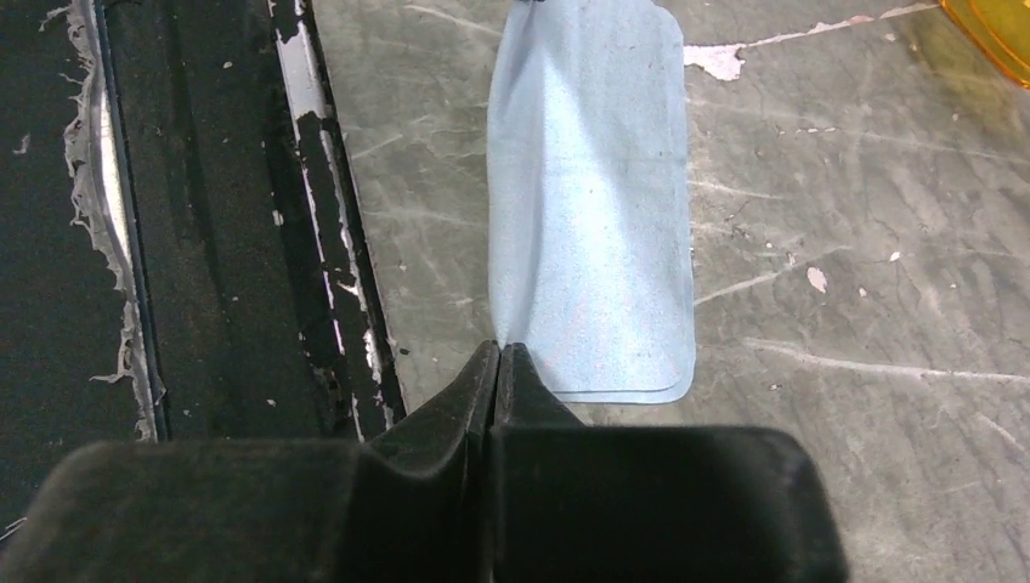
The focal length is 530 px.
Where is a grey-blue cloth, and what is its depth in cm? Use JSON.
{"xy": [592, 284], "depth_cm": 15.9}
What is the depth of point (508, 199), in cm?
16.2
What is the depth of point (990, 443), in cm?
16.0
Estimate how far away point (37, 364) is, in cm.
14.0
